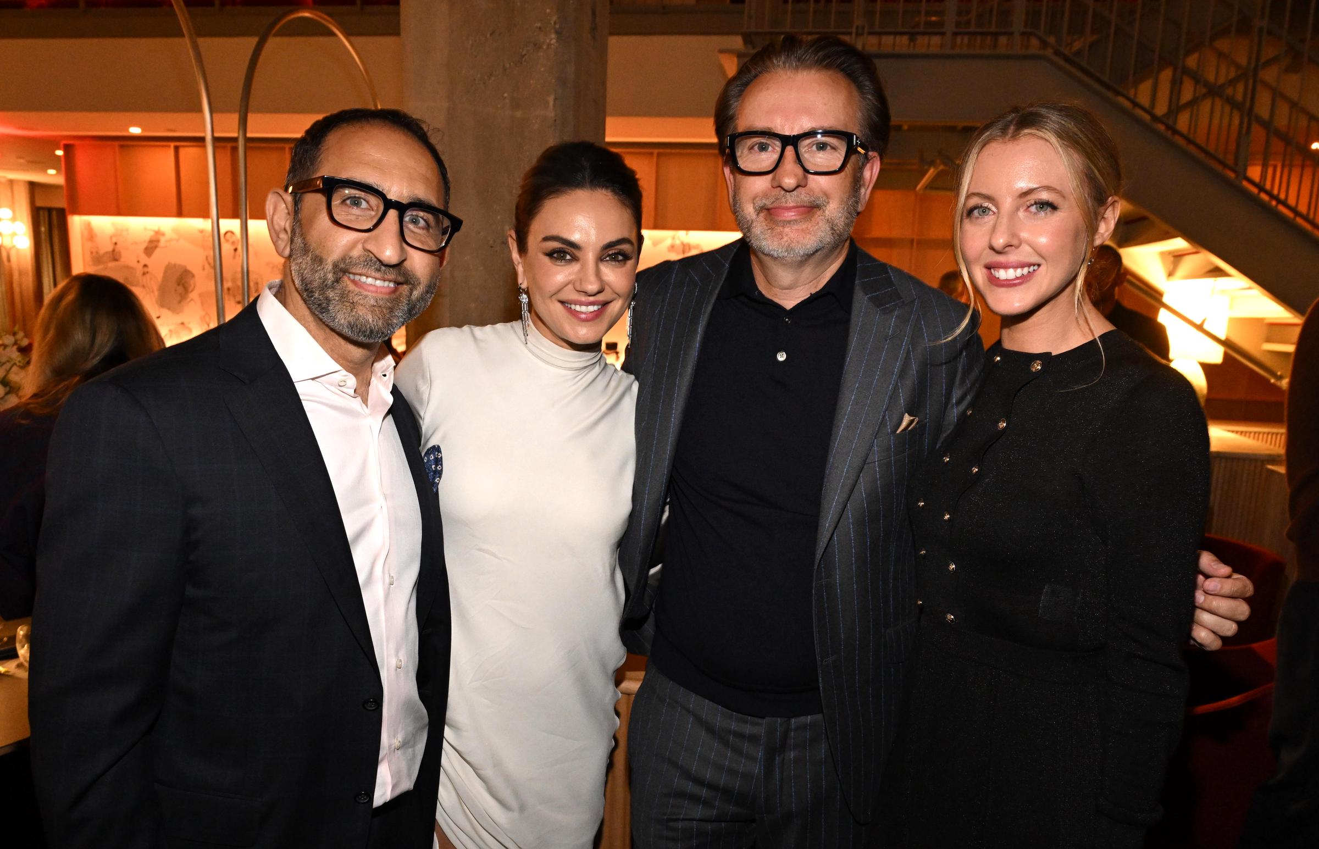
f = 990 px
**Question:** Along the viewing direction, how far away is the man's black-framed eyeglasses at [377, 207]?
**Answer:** Estimated at 95.1 cm.

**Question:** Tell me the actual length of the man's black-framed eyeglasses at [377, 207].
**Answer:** Somewhere around 16.3 cm.

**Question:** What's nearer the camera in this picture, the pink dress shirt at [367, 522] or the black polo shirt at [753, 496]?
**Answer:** Pretty sure it's the pink dress shirt.

